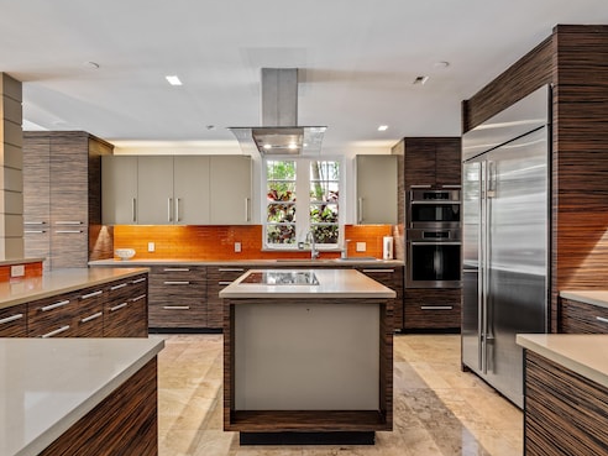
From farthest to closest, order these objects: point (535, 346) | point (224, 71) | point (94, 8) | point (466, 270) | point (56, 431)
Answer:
point (466, 270), point (224, 71), point (94, 8), point (535, 346), point (56, 431)

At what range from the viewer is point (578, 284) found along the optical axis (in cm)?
280

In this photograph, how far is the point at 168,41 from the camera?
9.55 feet

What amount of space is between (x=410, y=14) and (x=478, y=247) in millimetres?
1955

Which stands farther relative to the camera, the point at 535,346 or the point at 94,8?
the point at 94,8

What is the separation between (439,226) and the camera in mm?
5572

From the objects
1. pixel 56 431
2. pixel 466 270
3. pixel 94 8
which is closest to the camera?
pixel 56 431

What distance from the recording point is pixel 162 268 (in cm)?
555

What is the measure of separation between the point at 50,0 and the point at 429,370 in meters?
3.88

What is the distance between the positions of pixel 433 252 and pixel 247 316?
3.42m

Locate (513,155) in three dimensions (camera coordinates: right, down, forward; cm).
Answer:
(146, -51, 322)

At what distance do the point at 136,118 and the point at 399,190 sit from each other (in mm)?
3238

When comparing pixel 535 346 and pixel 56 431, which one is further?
pixel 535 346

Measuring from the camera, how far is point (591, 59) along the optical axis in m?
2.79

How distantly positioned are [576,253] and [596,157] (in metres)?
0.59

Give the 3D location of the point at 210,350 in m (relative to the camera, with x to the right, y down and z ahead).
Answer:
(-0.98, 1.29, 4.76)

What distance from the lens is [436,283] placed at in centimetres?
552

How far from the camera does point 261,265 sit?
5.61 m

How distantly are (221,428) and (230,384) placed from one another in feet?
1.43

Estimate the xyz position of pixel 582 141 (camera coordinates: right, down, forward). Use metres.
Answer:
(1.68, -0.52, 2.79)

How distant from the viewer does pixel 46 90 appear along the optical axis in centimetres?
390

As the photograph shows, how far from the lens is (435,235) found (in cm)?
557

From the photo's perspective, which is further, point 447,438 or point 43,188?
point 43,188
